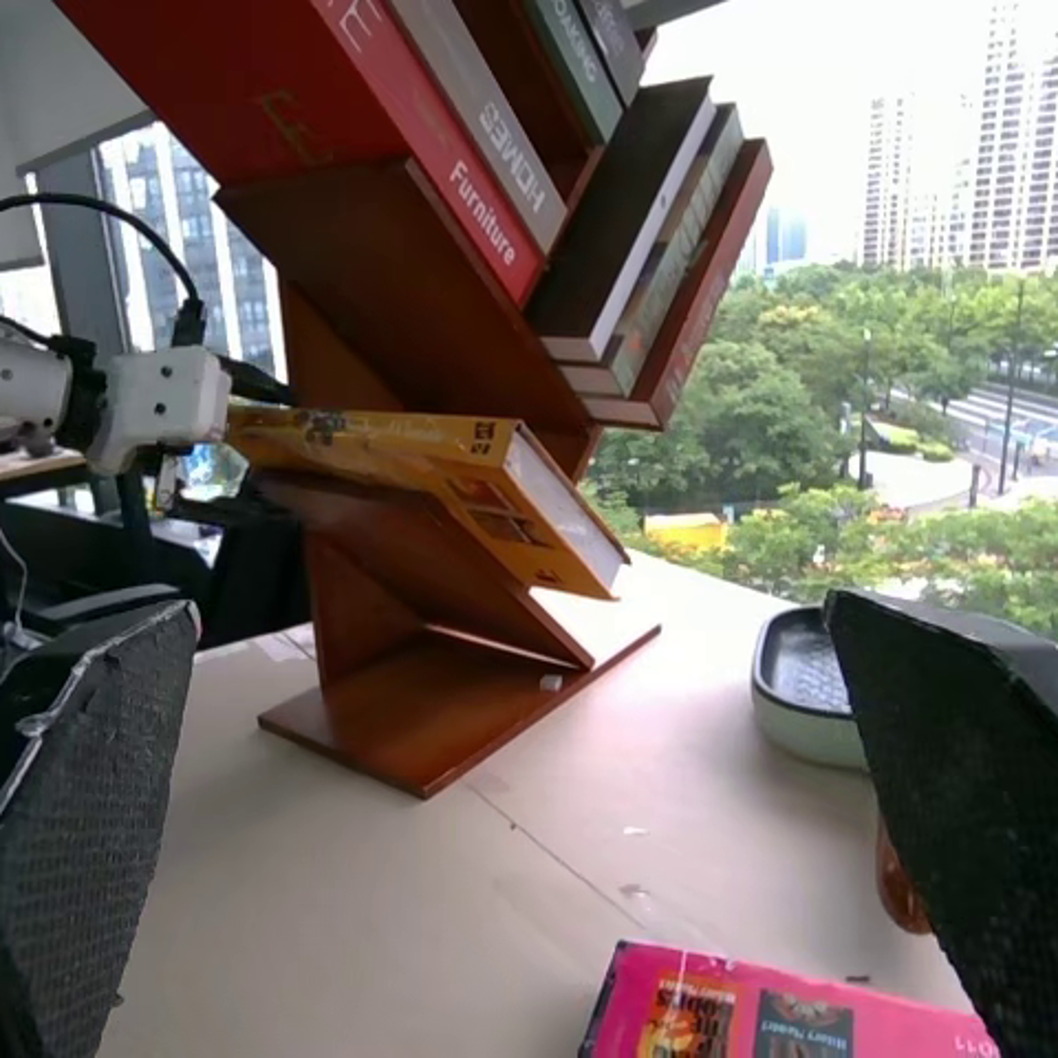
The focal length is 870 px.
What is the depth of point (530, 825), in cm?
45.7
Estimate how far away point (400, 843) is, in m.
0.452
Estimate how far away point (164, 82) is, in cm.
40.9
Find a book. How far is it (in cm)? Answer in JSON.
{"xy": [415, 452], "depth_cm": 41.9}
